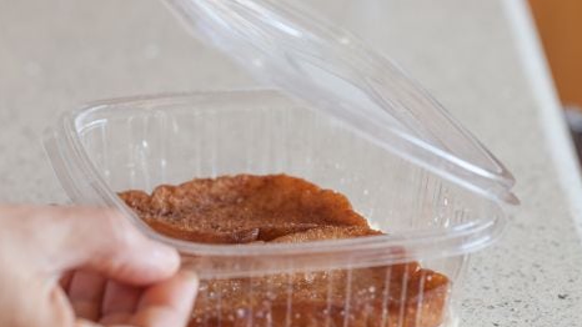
Q1. how far apart the container rim at (355, 248) and the transparent plastic lid at (317, 66)
Answer in m. Number only.
A1. 0.070

